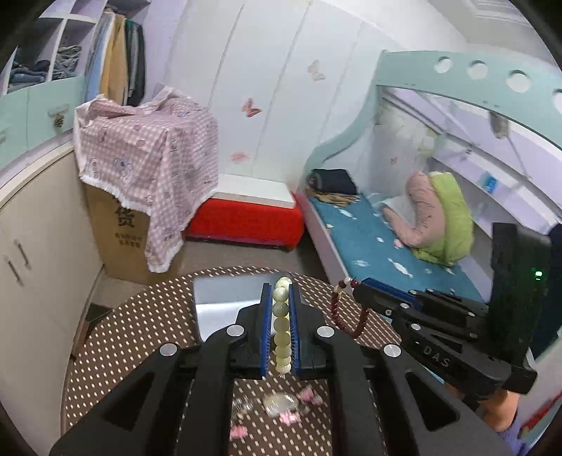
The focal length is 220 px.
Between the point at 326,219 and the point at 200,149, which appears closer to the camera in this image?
the point at 200,149

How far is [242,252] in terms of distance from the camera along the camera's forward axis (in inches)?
58.54

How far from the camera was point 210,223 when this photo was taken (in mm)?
1319

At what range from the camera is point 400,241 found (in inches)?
52.79

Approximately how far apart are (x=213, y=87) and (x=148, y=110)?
0.443m

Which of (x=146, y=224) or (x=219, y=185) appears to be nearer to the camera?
(x=146, y=224)

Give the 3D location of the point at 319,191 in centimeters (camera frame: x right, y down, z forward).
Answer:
(25.6, -28.7, 142.0)

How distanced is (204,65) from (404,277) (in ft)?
5.674

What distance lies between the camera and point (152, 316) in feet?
0.856

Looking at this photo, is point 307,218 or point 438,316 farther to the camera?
point 307,218

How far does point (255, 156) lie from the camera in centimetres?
148.0

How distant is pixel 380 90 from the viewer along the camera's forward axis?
48.04 inches

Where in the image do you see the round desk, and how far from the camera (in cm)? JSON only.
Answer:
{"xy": [141, 316], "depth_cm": 25.3}

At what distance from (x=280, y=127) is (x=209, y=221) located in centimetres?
79.7

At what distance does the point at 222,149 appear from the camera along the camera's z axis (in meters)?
1.398

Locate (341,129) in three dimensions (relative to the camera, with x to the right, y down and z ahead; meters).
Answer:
(0.445, -0.780, 1.432)

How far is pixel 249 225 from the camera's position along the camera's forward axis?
1.390m

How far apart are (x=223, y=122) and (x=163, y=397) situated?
4.970 feet
